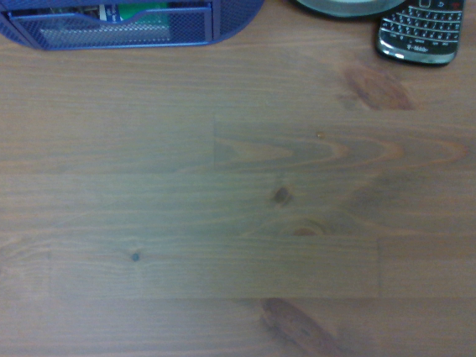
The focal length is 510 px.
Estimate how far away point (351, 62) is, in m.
0.44
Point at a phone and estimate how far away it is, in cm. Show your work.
Pixel: (421, 34)
Opposite edges: (378, 25), (460, 33)
Apparent size = √((460 - 378)² + (33 - 25)²) = 82 px
Physical size ≈ 6.6 cm
Depth = focal length · physical size / apparent size = 510 · 6.6 / 82 = 41.0 cm
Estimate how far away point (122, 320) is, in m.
0.41
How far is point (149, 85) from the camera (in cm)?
43.6
